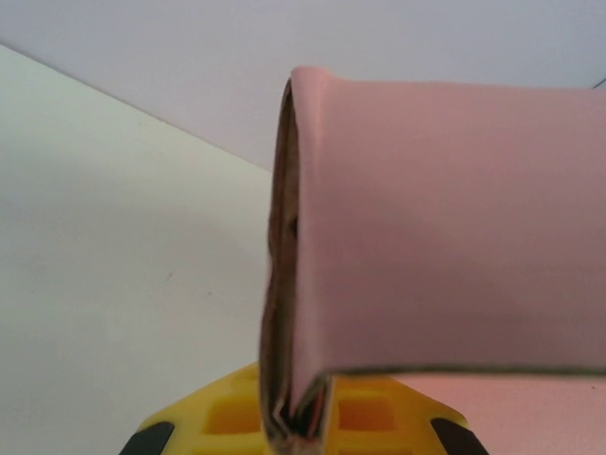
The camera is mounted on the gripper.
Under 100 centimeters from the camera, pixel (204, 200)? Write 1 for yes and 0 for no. 1
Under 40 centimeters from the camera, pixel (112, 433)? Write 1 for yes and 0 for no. 1
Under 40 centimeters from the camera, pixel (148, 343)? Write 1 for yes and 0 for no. 1
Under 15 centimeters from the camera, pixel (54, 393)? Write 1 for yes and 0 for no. 0
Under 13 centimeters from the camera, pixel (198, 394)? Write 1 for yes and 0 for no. 1
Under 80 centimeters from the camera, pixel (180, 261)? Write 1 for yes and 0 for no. 1
